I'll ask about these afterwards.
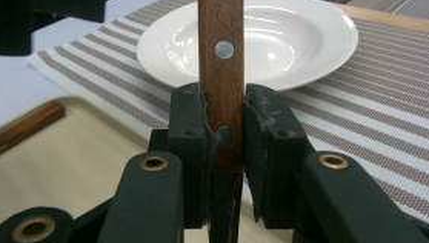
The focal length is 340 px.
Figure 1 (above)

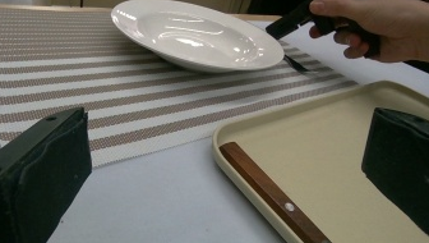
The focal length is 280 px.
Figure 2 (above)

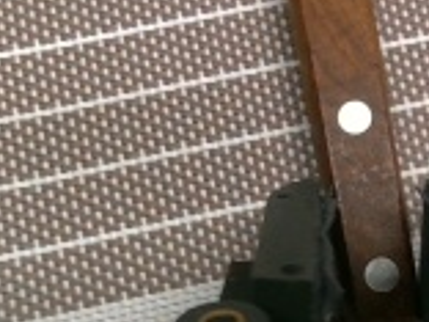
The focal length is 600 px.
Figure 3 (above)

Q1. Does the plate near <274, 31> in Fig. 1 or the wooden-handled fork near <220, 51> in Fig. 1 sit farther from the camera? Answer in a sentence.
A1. The plate is further away.

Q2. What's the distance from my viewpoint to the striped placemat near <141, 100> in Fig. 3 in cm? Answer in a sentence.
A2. I'd say 12.1 cm.

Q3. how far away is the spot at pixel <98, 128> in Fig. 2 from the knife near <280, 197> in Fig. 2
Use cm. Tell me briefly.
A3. Best guess: 13.6 cm.

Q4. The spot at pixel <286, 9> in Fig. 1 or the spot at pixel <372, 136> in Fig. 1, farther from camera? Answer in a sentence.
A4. The more distant is the spot at pixel <286, 9> in Fig. 1.

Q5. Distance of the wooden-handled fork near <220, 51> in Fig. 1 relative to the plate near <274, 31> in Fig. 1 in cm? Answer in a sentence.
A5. I'd say 30.0 cm.

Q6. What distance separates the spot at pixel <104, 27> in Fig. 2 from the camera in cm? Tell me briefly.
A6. Looks like 35.6 cm.

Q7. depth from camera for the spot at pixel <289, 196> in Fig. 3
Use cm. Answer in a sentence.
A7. I'd say 9.2 cm.

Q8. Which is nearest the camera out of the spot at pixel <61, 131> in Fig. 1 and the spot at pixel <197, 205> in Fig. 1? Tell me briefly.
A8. Closer: the spot at pixel <197, 205> in Fig. 1

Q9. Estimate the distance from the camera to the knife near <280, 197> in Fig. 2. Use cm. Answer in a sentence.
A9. That's 17.8 cm.

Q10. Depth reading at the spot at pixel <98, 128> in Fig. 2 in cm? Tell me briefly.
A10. 20.1 cm, roughly.

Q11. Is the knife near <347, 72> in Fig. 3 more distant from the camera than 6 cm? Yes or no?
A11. Yes

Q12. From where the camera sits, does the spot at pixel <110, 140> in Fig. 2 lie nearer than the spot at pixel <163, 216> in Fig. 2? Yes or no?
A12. No

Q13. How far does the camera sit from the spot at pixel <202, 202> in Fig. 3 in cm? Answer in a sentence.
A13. That's 11.5 cm.

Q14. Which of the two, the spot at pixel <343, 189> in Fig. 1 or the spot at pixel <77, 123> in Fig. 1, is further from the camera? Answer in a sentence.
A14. That's the spot at pixel <77, 123> in Fig. 1.

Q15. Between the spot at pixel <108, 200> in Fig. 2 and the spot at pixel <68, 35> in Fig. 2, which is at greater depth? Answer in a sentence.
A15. The farther one is the spot at pixel <68, 35> in Fig. 2.

